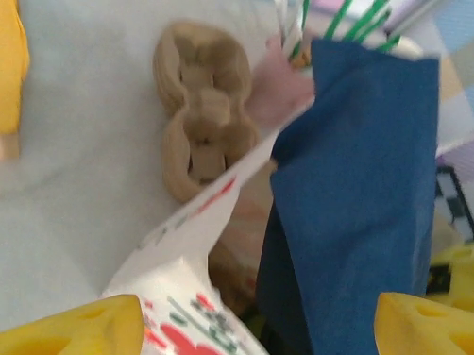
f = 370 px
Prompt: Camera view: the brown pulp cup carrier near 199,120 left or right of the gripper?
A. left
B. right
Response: A

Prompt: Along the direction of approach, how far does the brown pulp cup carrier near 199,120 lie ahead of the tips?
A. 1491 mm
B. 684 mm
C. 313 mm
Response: C

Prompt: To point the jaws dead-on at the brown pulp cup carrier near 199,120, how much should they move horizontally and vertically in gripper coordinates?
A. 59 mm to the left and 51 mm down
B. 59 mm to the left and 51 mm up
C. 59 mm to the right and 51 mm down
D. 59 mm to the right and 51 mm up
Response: A

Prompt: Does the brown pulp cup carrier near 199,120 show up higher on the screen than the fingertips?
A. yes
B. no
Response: A

